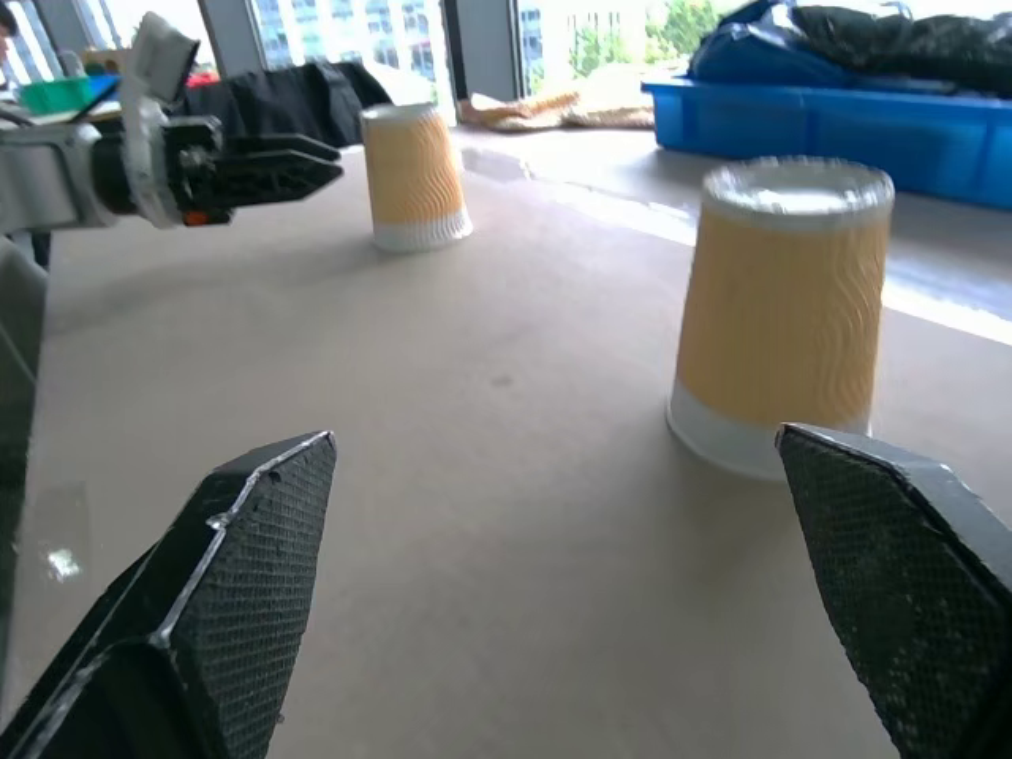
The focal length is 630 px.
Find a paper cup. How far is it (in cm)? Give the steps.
Pixel: (416, 196)
Edges: (408, 106), (425, 249)
Size in pixels = √((425 - 408)² + (249 - 106)²) = 144 px
True size ≈ 8.8 cm
Depth = focal length × true size / size in pixels = 630 × 8.8 / 144 = 38.5 cm
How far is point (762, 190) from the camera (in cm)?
18.9
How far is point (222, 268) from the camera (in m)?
0.43
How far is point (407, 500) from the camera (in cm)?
21.2
